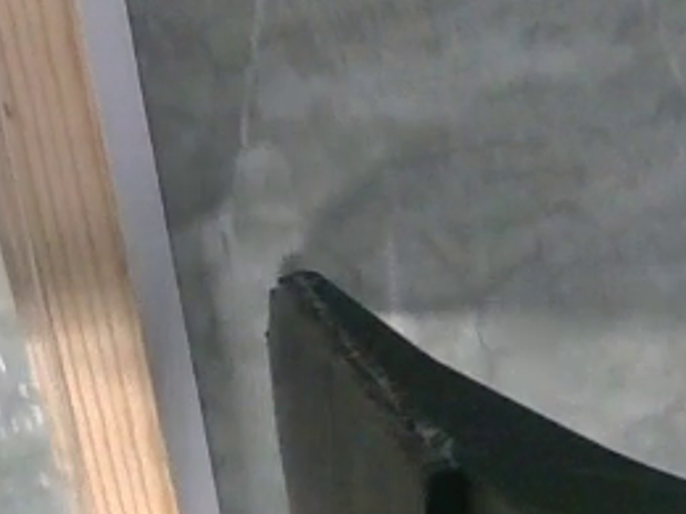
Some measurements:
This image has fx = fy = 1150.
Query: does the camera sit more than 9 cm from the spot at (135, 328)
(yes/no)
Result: yes
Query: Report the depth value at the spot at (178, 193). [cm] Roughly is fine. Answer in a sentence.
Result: Measured from the camera, the spot at (178, 193) is 15 cm away.
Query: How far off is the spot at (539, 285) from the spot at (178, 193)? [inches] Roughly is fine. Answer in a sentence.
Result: The actual distance between the spot at (178, 193) and the spot at (539, 285) is close to 2 in.
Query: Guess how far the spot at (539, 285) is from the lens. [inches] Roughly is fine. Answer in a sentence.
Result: Seen from the camera, the spot at (539, 285) lies at a depth of 6 in.
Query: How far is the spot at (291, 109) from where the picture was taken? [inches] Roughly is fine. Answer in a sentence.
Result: The z-distance from the camera to the spot at (291, 109) is 6 in.
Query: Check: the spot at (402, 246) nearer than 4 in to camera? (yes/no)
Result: no
